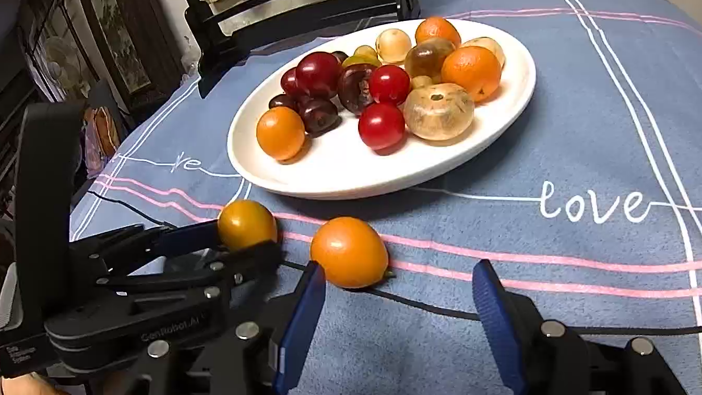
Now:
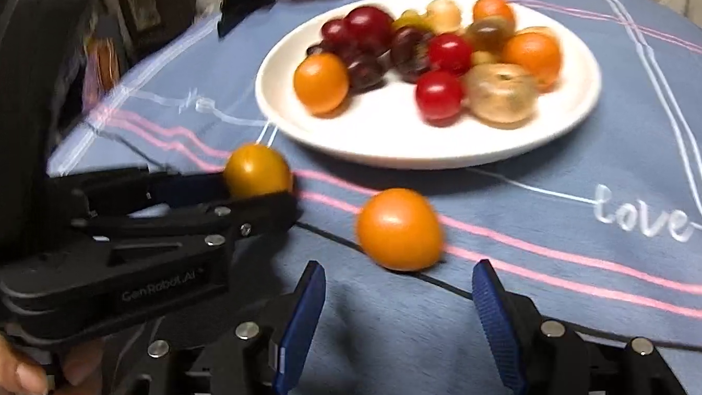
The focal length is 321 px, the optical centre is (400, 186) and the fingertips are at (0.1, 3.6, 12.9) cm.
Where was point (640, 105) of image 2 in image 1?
[591, 92]
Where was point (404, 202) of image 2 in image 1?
[346, 228]
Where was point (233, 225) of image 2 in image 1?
[227, 276]
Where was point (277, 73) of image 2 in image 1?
[246, 128]
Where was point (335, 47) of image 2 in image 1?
[295, 96]
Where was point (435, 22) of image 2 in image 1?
[383, 55]
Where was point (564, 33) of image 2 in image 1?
[504, 39]
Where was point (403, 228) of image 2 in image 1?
[347, 251]
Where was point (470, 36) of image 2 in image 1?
[409, 63]
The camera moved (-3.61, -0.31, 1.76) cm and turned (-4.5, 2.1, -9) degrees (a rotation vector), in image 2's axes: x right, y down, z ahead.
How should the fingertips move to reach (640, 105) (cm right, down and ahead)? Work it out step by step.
Match in image 1: (591, 92)
Lens distortion: too large to triangulate
Estimated depth ≈ 19.3 cm
Right of the camera ≈ 18.7 cm
Down from the camera ≈ -6.3 cm
From the fingertips = (right, down, depth) - fingertips = (18.7, -6.3, 19.3) - (0.1, 3.6, 12.9) = (18.6, -9.9, 6.4) cm
Would the fingertips close on that exact spot? no
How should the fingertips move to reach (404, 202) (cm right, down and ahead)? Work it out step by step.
Match in image 1: (346, 228)
Lens distortion: small
With the camera's turn undone = (346, 228) rotated by (4.5, -2.1, 9) degrees = (330, 193)
Disparity in x = 330 - 404 = -74 px
Pixels from centre = 330 - 400 = -70 px
Depth = (focal length · move right - pixels from centre · move ahead) / disparity = (321 · (-3.61) - (-70) · 1.76) / (-74) = (-1158.81 - (-123.2)) / (-74) = -1035.61 / (-74) = 14.0 cm
Right of the camera = (x - centre x) · depth / focal length = (404 - 400) · 14.0 / 321 = 0.2 cm
Down from the camera = (y - centre y) · depth / focal length = (202 - 186) · 14.0 / 321 = 0.7 cm
From the fingertips = (right, down, depth) - fingertips = (0.2, 0.7, 14.0) - (0.1, 3.6, 12.9) = (0.1, -2.9, 1.1) cm
Would the fingertips close on that exact spot? no
